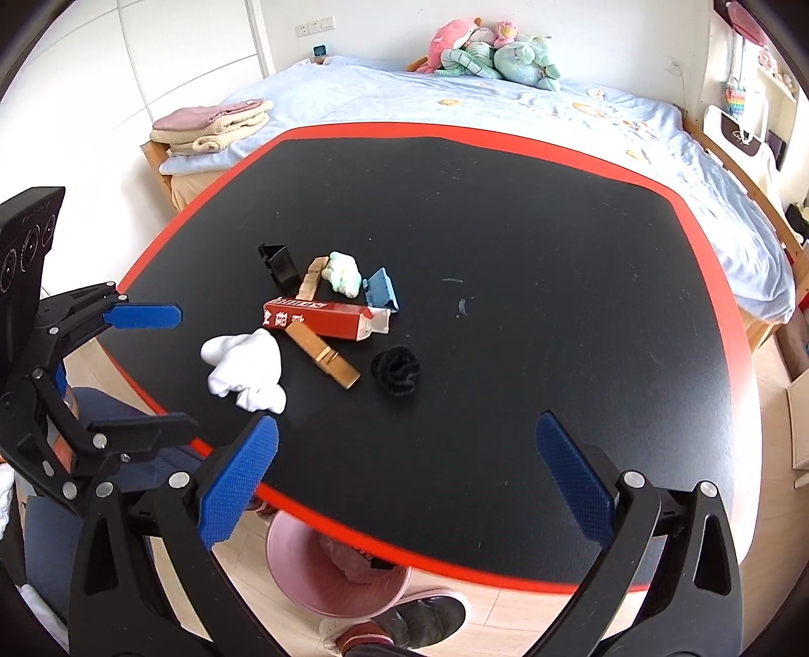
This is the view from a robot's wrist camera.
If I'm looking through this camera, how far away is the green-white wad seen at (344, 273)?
approx. 22.1cm
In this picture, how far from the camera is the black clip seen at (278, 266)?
approx. 21.5cm
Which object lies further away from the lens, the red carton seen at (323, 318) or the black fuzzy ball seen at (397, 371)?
the red carton
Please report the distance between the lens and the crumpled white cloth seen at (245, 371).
approx. 15.5cm
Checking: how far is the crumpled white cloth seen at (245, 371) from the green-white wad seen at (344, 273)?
approx. 10.2cm
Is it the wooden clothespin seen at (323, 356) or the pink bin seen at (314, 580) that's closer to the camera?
the wooden clothespin
